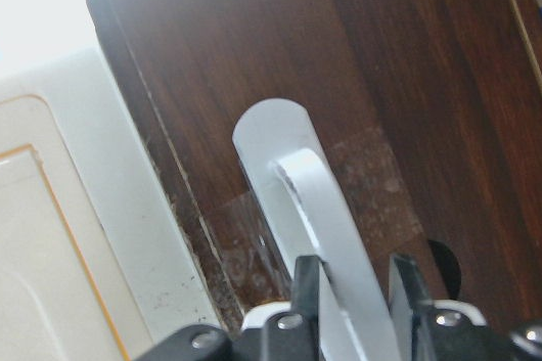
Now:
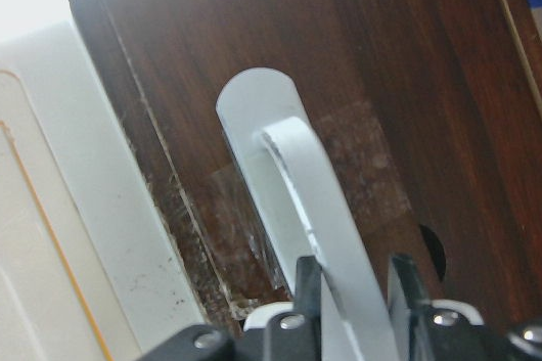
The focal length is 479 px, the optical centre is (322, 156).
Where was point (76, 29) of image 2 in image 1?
[101, 53]
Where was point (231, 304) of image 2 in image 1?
hidden
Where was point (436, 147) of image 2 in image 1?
[452, 165]
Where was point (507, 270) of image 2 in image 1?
[522, 285]
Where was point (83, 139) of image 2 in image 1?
[108, 161]
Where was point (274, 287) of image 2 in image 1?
hidden
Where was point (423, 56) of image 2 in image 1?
[440, 75]
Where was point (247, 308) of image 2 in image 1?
hidden
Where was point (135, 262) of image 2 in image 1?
[159, 280]
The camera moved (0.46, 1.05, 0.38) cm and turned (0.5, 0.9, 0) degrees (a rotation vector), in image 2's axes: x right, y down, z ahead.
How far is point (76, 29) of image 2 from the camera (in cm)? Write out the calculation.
Same point in image 1: (101, 53)
Lens distortion: small
With the camera's turn undone = (101, 53) rotated by (-0.5, -0.9, 0) degrees = (92, 57)
Shift in y = 57 - 29 = 28 px
Pixels from centre = 57 - 156 = -99 px
Depth = (focal length * move down - pixels from centre * move ahead) / shift = (479 * 1.05 - (-99) * 0.38) / 28 = (502.95 - (-37.62)) / 28 = 540.57 / 28 = 19.3 cm
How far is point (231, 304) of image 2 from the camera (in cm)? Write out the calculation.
Same point in image 1: hidden, so can't triangulate
Depth by eye ~ 19.7 cm
